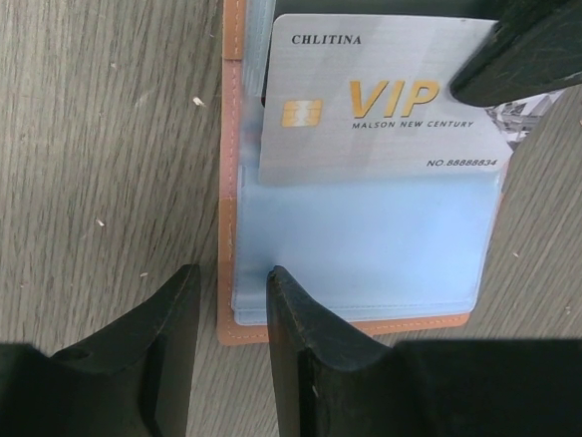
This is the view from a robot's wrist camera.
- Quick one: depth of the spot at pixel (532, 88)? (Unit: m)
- 0.122m
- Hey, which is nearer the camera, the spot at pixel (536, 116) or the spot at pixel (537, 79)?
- The spot at pixel (537, 79)
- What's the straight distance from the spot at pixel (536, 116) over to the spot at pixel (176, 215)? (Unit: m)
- 0.119m
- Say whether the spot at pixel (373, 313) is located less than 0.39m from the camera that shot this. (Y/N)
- Y
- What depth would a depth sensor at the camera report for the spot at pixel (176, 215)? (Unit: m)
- 0.138m
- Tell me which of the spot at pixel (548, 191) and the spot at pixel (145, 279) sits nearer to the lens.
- The spot at pixel (145, 279)
